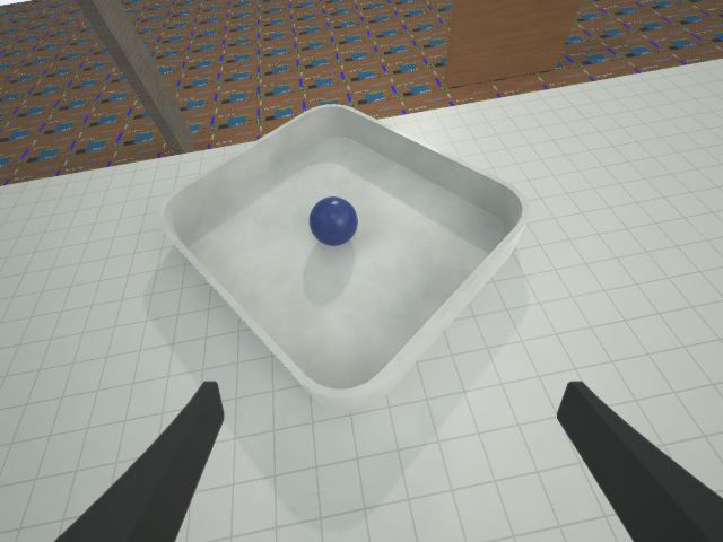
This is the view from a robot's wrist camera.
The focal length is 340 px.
the tray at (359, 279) sideways correction	Left by 6 mm.
the tray distance along gripper axis	195 mm.
forward reach from the fingertips to the ball	206 mm.
